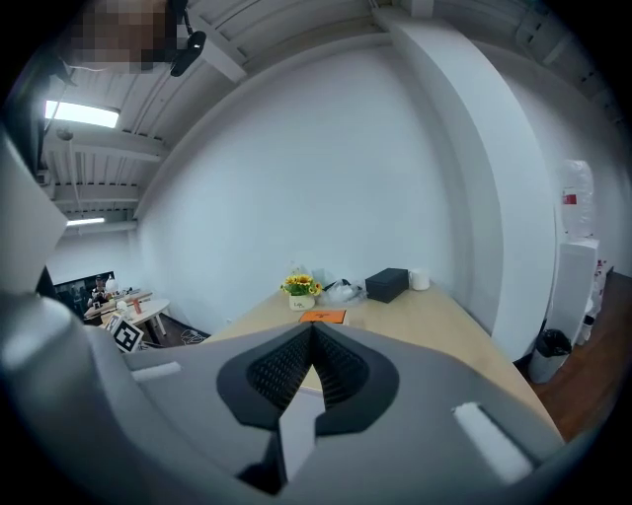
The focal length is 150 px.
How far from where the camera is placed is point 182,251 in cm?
137.0

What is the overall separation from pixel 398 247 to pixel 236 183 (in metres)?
1.234

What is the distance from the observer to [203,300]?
53.26 inches

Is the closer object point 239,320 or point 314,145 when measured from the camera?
point 239,320

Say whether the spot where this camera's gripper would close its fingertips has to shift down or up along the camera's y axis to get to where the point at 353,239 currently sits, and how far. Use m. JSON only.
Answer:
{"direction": "up", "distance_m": 0.119}

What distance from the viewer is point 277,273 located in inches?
40.57

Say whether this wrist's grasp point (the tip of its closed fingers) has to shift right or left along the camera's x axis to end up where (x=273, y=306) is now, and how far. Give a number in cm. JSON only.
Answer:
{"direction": "left", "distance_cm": 24.8}

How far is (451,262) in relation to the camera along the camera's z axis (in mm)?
703

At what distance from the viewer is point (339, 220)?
0.868 meters

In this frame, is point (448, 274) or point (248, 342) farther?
point (448, 274)

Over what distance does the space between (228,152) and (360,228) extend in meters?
1.238

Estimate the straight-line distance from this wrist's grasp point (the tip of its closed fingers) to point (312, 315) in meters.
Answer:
0.444

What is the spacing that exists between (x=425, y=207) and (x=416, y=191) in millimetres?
102

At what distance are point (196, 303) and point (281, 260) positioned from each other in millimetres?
1360

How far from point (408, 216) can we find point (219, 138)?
1652 mm

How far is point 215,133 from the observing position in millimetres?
1033

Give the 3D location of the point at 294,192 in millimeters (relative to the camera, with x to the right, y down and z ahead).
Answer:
(-142, -374, 923)

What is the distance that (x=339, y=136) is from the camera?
791mm

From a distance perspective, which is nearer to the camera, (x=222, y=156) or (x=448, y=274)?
(x=448, y=274)

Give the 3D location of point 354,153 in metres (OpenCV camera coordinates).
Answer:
(0.222, -0.580, 0.785)

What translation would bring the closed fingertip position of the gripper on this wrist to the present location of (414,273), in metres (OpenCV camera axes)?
(0.488, 0.062, 0.549)

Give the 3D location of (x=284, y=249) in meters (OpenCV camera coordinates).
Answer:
(-0.215, -0.010, 0.992)

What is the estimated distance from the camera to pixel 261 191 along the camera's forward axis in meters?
0.987

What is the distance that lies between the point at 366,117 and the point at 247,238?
1167 mm

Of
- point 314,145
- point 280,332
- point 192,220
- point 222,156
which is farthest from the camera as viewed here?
point 192,220

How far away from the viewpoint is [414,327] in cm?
40.8

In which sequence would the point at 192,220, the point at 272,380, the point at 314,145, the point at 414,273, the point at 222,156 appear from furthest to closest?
the point at 192,220, the point at 222,156, the point at 314,145, the point at 414,273, the point at 272,380
